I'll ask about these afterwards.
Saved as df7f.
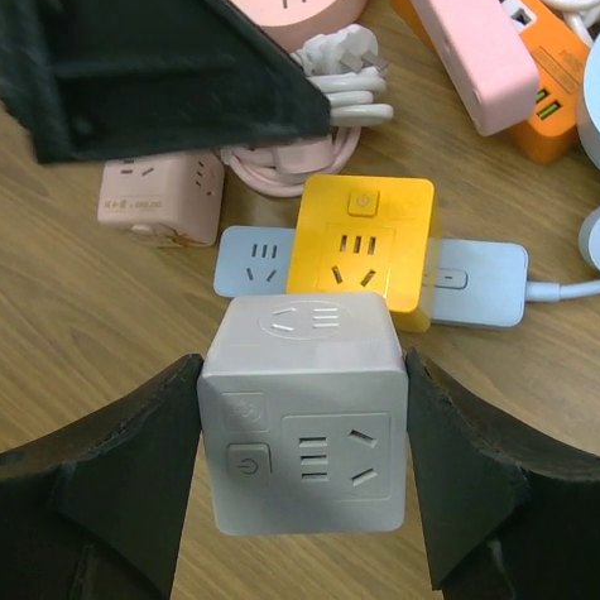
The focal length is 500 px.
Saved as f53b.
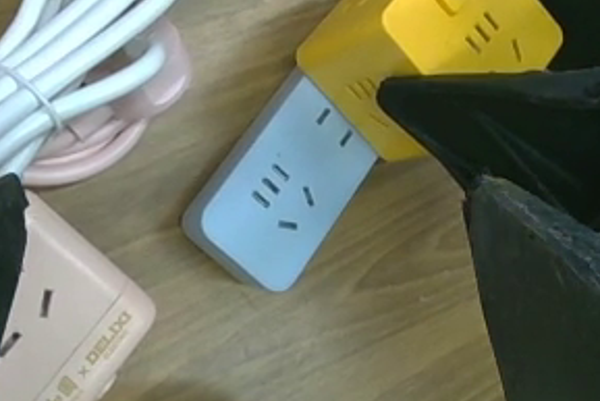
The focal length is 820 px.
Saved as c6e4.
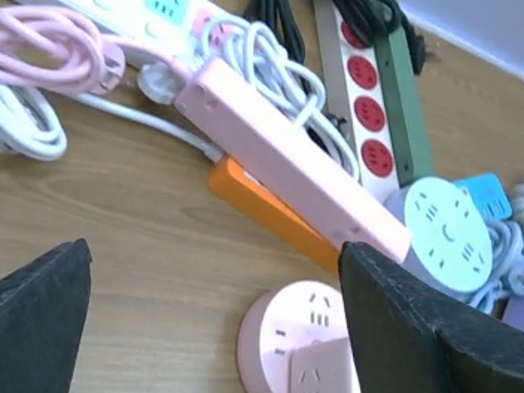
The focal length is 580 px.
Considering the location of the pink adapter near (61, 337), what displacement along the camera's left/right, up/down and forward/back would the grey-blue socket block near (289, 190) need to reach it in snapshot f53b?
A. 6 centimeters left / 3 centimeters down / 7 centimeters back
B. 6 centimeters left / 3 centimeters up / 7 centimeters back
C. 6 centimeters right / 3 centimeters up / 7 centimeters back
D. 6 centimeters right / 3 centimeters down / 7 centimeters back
A. 6 centimeters left / 3 centimeters down / 7 centimeters back
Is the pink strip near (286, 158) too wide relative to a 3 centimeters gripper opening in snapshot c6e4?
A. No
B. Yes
B. Yes
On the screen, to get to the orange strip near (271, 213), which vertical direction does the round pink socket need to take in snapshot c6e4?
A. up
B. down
A. up
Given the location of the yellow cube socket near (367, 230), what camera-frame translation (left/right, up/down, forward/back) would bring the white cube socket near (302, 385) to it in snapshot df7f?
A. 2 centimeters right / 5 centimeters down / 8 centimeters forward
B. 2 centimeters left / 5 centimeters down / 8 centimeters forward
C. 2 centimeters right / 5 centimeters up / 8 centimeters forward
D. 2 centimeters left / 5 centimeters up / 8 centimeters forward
C. 2 centimeters right / 5 centimeters up / 8 centimeters forward
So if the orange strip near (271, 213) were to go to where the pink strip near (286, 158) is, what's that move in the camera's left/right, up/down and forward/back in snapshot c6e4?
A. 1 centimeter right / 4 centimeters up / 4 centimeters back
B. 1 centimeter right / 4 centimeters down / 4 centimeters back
A. 1 centimeter right / 4 centimeters up / 4 centimeters back
